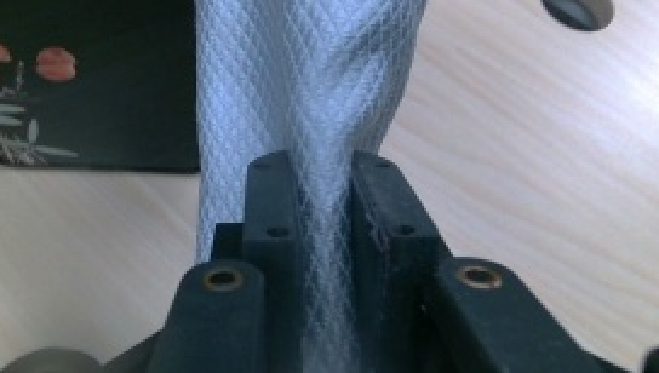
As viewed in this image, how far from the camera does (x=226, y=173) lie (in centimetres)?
10.9

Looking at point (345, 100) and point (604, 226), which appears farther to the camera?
point (604, 226)

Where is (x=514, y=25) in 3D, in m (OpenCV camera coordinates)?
(0.117, -0.104, 0.347)

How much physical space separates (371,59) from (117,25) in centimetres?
12.4

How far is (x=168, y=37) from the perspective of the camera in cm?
18.6

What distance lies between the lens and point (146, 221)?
0.26m

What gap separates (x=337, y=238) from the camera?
9.2 cm

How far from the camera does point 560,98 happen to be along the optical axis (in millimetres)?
330

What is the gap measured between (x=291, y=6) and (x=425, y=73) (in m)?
0.24

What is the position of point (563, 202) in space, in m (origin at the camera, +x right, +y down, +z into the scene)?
(0.126, 0.008, 0.303)

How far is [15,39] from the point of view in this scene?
185 millimetres

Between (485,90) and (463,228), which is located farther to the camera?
(485,90)

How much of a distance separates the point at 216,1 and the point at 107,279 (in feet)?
0.59

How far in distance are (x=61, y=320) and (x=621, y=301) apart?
0.906 ft

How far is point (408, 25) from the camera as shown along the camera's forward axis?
0.10 meters

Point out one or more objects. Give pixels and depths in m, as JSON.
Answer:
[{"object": "cloth", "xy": [321, 30], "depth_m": 0.094}]

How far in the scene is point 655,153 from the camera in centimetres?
32.5

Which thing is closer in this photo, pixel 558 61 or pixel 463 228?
pixel 463 228
